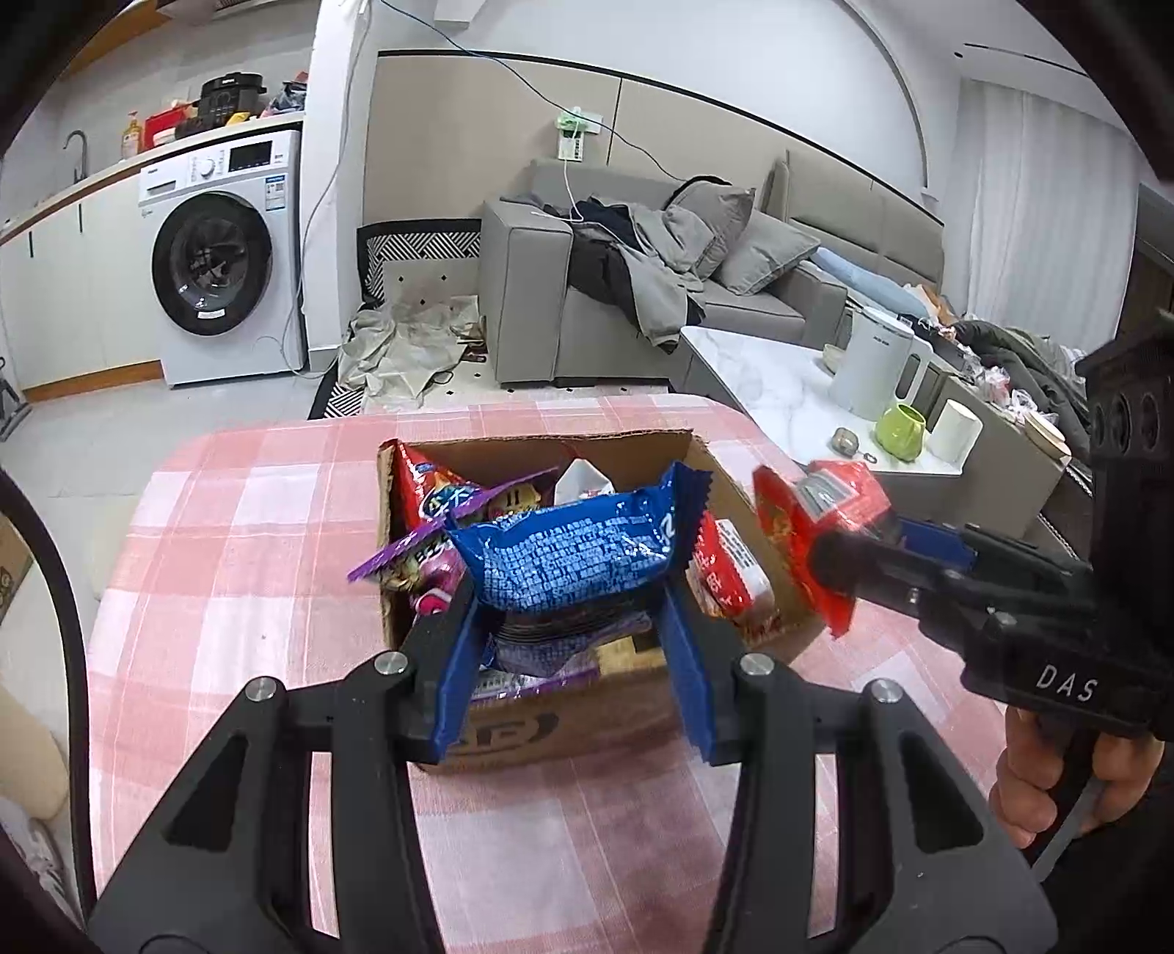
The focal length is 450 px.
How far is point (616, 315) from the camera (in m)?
1.996
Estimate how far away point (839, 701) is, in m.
0.066
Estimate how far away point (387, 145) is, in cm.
196.5
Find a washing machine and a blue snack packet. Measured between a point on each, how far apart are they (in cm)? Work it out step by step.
Washing machine: pixel (242, 253), depth ≈ 148.6 cm
Blue snack packet: pixel (556, 558), depth ≈ 10.4 cm
Difference across the image ≈ 180.3 cm
Depth difference = 148.6 - 10.4 = 138.2 cm
Distance = √(difference across the image² + depth difference²) = √(180.3² + 138.2²) = 227.2 cm
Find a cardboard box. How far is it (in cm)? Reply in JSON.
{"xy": [629, 704], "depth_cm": 23.1}
